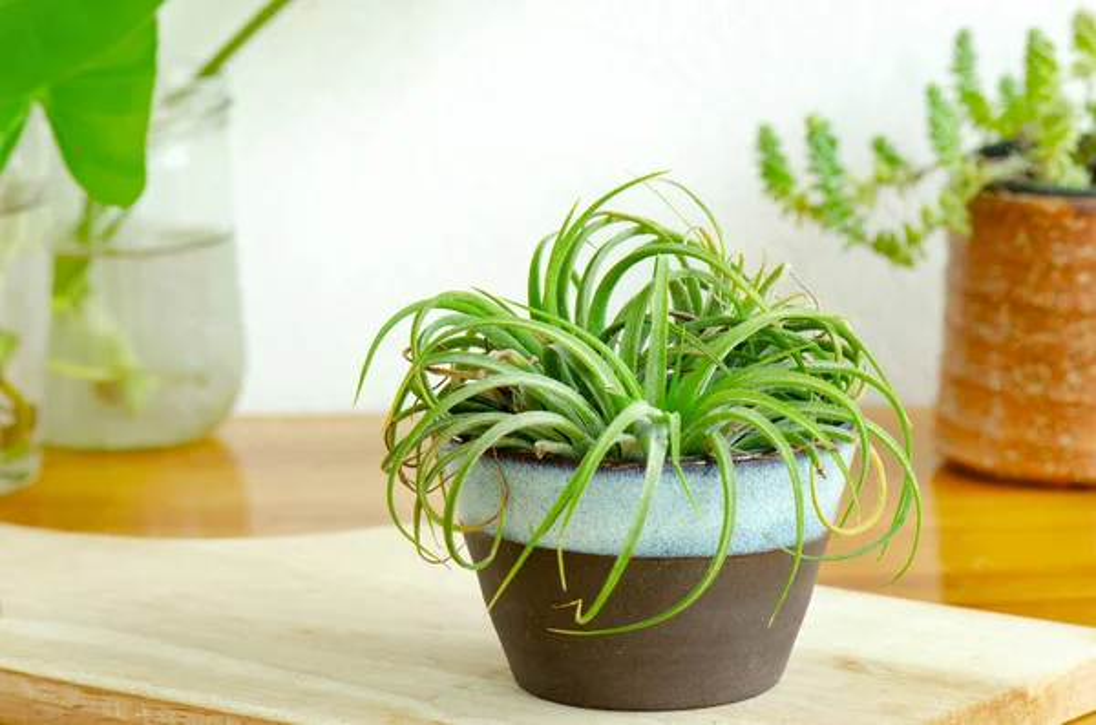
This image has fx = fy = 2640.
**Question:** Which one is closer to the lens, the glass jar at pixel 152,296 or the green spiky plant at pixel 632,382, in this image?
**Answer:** The green spiky plant.

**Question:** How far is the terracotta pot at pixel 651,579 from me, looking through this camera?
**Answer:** 702 mm.

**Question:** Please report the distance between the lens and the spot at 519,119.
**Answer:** 1184 mm.

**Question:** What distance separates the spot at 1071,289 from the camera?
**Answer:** 996 mm.

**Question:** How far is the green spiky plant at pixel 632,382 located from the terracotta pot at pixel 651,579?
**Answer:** 53 mm.

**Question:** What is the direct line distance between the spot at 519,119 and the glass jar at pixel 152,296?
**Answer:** 188 mm.

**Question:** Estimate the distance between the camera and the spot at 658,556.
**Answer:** 701 mm.

